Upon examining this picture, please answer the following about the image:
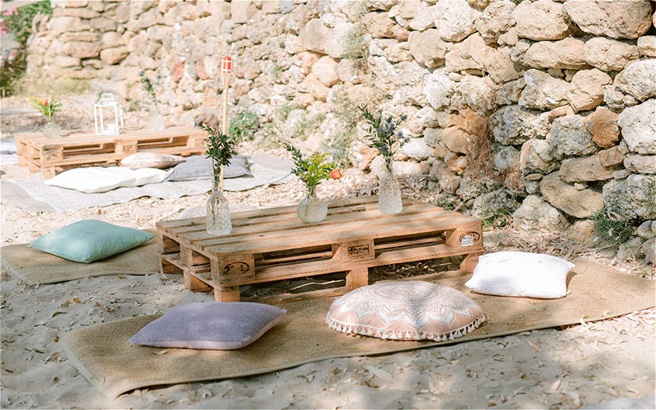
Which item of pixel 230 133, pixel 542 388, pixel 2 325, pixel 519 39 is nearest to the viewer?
pixel 542 388

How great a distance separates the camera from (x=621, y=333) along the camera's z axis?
3.16 meters

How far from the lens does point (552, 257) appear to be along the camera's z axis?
374cm

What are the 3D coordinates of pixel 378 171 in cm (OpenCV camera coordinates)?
(43, -28, 612)

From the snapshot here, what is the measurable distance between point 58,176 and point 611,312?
15.8ft

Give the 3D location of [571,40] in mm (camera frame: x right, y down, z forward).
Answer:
(1476, -994, 4383)

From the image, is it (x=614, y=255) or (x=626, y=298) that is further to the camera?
(x=614, y=255)

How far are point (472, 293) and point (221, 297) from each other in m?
1.27

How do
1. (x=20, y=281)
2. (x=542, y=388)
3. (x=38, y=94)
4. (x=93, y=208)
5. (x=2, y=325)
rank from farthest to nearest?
1. (x=38, y=94)
2. (x=93, y=208)
3. (x=20, y=281)
4. (x=2, y=325)
5. (x=542, y=388)

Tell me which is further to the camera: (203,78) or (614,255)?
(203,78)

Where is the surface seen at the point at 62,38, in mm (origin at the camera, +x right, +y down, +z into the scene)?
(-3967, -2483, 10836)

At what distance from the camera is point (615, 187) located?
419cm

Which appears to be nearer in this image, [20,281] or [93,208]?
[20,281]

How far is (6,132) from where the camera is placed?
9383 mm

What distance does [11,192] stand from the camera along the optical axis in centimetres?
607

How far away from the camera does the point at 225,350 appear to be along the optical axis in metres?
3.01

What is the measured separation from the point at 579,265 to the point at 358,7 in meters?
3.35

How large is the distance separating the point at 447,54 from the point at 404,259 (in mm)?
2192

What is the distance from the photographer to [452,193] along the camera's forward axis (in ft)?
17.8

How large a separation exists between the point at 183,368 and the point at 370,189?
3353mm

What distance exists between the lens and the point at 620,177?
4180 mm

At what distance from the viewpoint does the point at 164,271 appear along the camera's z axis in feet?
13.6

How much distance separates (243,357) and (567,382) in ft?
4.15
